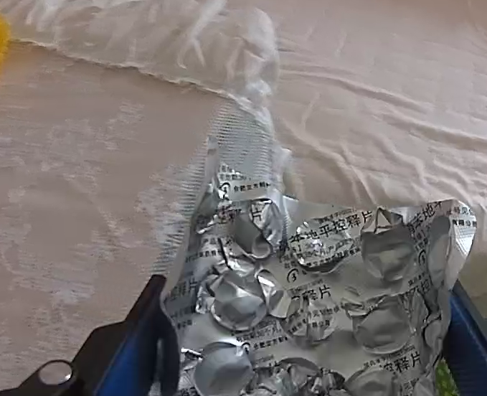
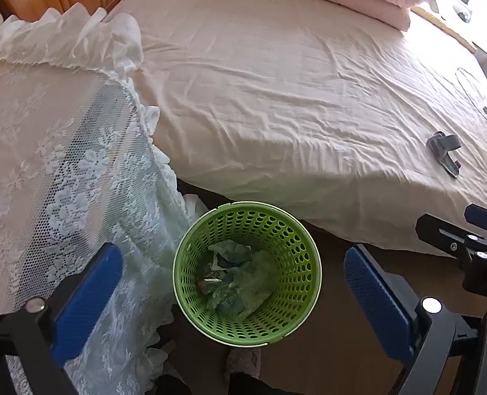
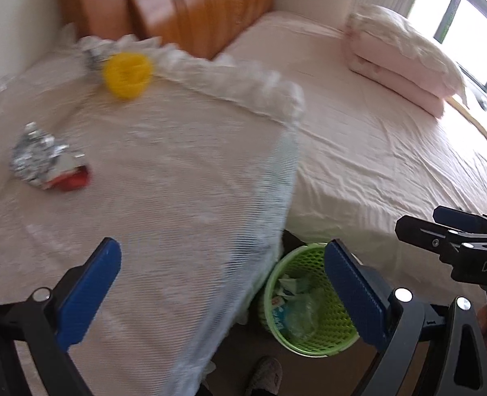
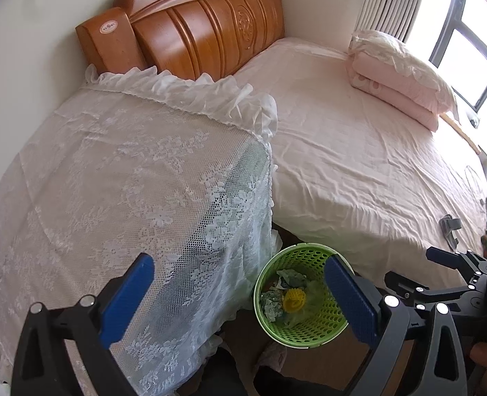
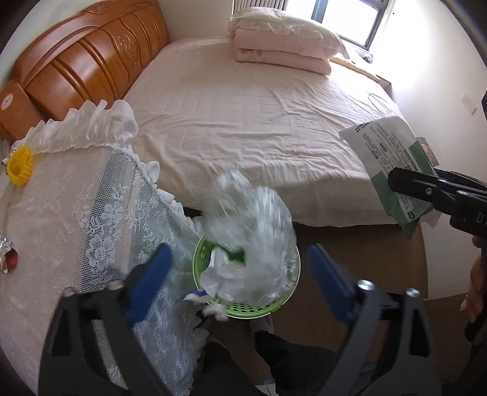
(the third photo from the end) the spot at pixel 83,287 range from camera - 2.9 inches.
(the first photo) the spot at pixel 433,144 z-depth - 26.7 inches.
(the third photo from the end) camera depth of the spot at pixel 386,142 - 33.5 inches.
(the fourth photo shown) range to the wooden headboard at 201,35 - 24.3 inches.
